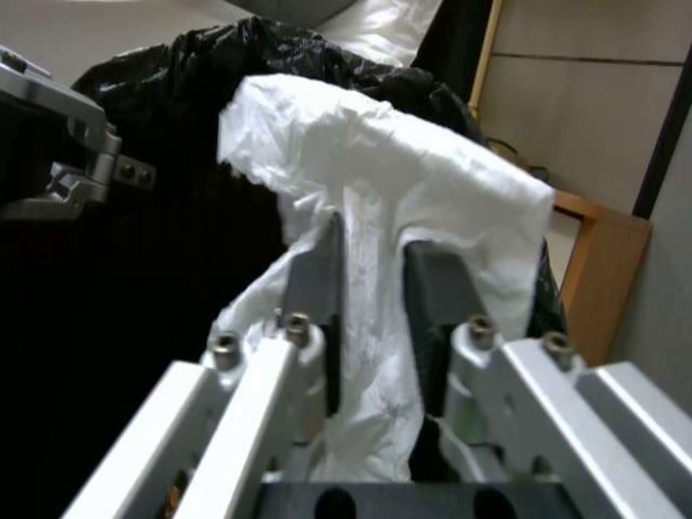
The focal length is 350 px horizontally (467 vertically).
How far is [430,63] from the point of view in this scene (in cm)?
82.5

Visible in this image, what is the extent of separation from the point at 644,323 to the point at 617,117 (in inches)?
10.20

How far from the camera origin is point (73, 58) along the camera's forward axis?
15.17 inches

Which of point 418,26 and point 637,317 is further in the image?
point 418,26

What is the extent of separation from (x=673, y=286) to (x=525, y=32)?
0.435 metres

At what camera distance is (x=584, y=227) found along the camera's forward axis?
14.33 inches

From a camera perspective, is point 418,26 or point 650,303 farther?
point 418,26

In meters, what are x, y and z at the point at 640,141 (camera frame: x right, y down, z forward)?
(0.473, -0.142, 0.562)

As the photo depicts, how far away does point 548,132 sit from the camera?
672mm

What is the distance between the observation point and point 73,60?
38.6cm

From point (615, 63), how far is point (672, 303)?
12.11 inches

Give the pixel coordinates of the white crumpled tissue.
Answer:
(383, 187)

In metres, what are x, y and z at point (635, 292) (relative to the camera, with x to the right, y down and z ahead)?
(0.470, 0.041, 0.568)

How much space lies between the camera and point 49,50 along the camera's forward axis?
0.372 meters

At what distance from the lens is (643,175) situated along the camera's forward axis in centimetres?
56.2

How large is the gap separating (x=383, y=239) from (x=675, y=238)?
0.639 metres

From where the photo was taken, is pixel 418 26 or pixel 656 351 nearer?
pixel 656 351

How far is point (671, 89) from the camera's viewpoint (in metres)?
0.533
